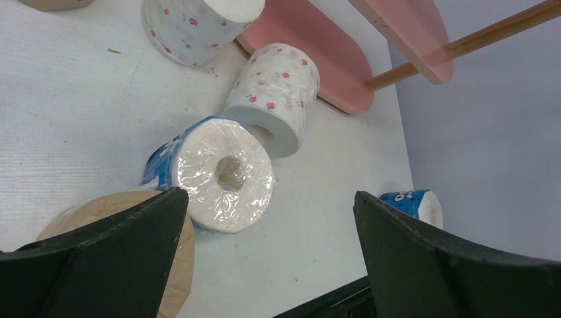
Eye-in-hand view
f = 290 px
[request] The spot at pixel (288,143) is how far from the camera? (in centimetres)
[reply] 37.1
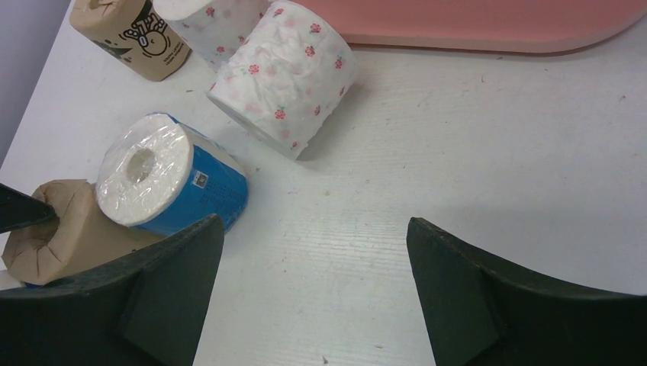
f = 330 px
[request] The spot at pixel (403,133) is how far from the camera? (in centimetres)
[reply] 33.7
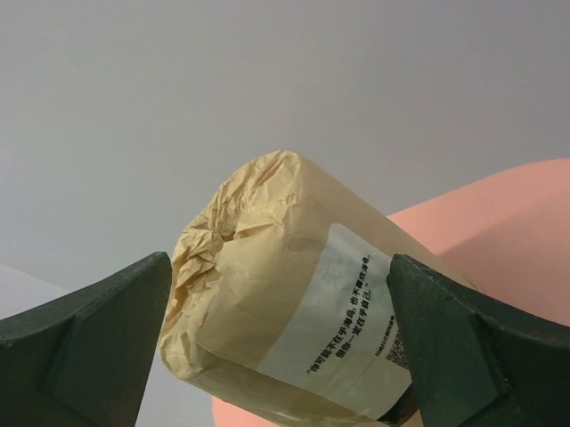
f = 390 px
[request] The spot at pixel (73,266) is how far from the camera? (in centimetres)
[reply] 80.6
